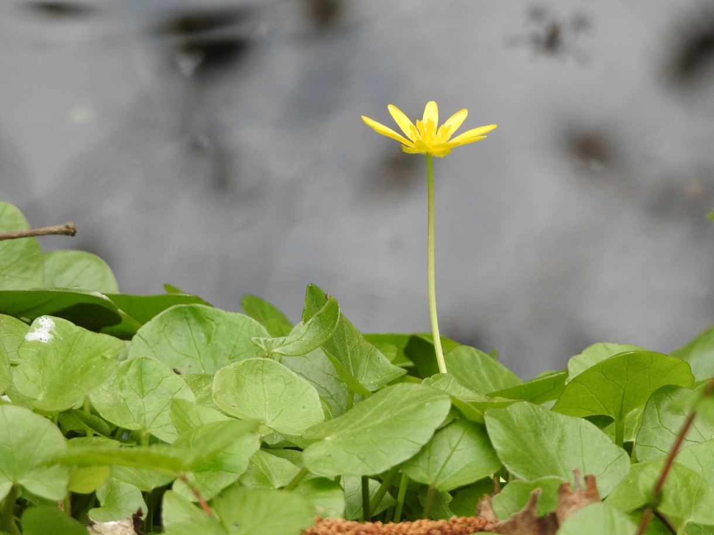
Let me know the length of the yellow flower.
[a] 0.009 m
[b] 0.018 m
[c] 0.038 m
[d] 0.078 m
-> c
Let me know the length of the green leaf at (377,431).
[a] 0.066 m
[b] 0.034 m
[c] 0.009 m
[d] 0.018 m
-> b
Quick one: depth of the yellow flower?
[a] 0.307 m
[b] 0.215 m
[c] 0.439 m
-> a
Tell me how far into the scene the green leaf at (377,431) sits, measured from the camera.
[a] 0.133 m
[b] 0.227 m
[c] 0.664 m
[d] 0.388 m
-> b
